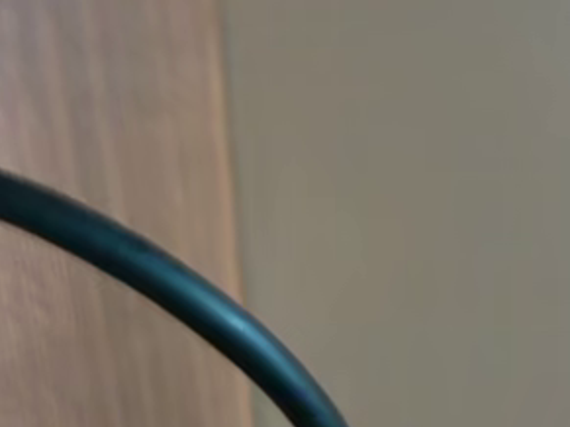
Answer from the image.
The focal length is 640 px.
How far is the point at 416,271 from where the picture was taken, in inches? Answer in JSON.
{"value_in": 14.0}
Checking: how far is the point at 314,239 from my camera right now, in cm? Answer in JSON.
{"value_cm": 39.0}
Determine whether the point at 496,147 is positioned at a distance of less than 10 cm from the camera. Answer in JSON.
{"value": false}
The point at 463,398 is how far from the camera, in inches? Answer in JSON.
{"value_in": 13.7}
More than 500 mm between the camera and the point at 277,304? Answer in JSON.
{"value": false}
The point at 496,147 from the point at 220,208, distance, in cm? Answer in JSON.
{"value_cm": 18.2}
